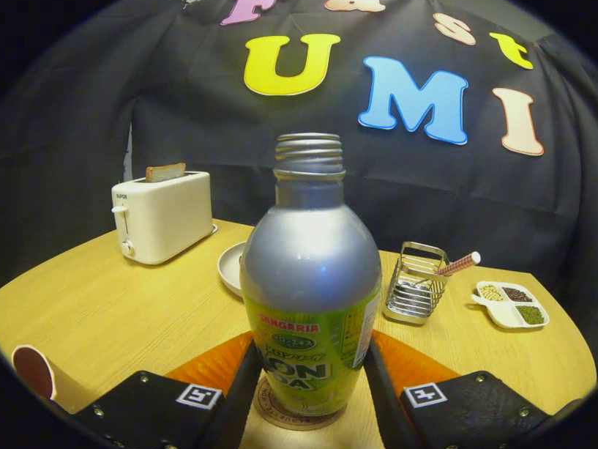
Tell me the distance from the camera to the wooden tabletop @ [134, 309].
27.5 cm.
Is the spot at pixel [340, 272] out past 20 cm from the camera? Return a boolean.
False
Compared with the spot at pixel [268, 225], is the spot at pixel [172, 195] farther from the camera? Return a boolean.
True
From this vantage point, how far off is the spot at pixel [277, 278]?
8.0 cm.
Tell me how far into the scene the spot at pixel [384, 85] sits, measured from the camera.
53.2 cm.
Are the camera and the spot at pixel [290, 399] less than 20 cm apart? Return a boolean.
True
